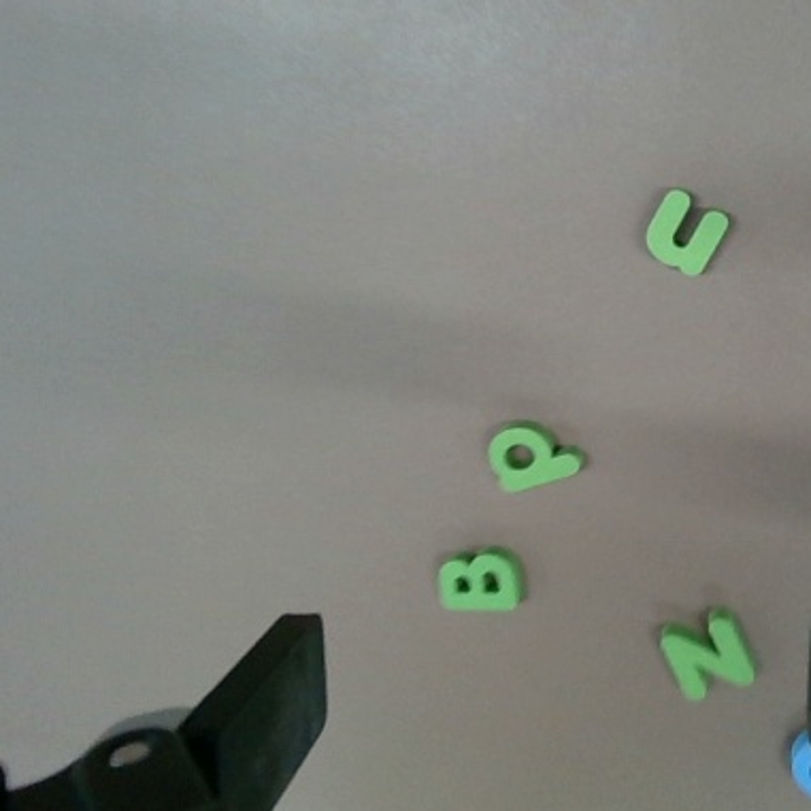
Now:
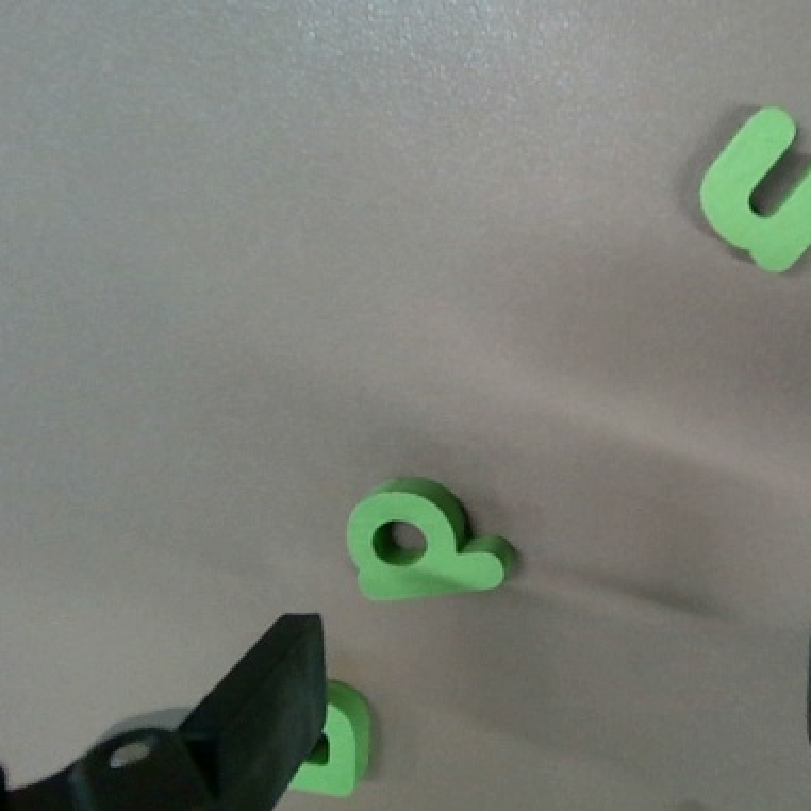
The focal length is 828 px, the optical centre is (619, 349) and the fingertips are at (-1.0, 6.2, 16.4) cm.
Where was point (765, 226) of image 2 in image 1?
[684, 252]
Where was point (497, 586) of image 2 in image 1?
[577, 472]
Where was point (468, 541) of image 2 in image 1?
[557, 450]
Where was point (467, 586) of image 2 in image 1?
[561, 475]
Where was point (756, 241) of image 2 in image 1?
[681, 260]
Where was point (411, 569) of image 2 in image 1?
[528, 470]
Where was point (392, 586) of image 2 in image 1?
[519, 482]
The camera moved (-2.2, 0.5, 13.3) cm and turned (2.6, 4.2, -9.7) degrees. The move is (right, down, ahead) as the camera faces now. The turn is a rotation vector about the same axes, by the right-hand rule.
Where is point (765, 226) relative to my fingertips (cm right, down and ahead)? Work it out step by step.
In image 1: (684, 252)
Lens distortion: small
With the camera's turn undone = (684, 252) rotated by (-2.6, -4.2, 9.7) degrees = (635, 297)
Parallax in x = 635 − 765 = -130 px
Pixels from centre = 635 − 619 = 16 px
Depth = (focal length × move right − pixels from centre × move ahead) ÷ parallax = (828 × (-2.2) − 16 × 13.3) ÷ (-130) = (-1821.6 − 212.8) ÷ (-130) = -2034.4 ÷ (-130) = 15.6 cm
Right of the camera = (x − centre x) × depth ÷ focal length = (765 − 619) × 15.6 ÷ 828 = 2.8 cm
Down from the camera = (y − centre y) × depth ÷ focal length = (226 − 349) × 15.6 ÷ 828 = -2.3 cm
Offset = (right, down, depth) − fingertips = (2.8, -2.3, 15.6) − (-1.0, 6.2, 16.4) = (3.8, -8.5, -0.8) cm
Between the fingers? no
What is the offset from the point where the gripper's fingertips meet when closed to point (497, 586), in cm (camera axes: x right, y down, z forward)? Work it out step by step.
In image 1: (577, 472)
Lens distortion: small
With the camera's turn undone = (577, 472) rotated by (-2.6, -4.2, 9.7) degrees = (492, 497)
Parallax in y = 497 − 586 = -89 px
Pixels from centre = 497 − 349 = 148 px
Depth = (focal length × move down − pixels from centre × move ahead) ÷ parallax = (828 × 0.5 − 148 × 13.3) ÷ (-89) = (414 − 1968.4) ÷ (-89) = -1554.4 ÷ (-89) = 17.5 cm
Right of the camera = (x − centre x) × depth ÷ focal length = (497 − 619) × 17.5 ÷ 828 = -2.6 cm
Down from the camera = (y − centre y) × depth ÷ focal length = (586 − 349) × 17.5 ÷ 828 = 5.0 cm
Offset = (right, down, depth) − fingertips = (-2.6, 5.0, 17.5) − (-1.0, 6.2, 16.4) = (-1.6, -1.2, 1.1) cm
Between the fingers? maybe
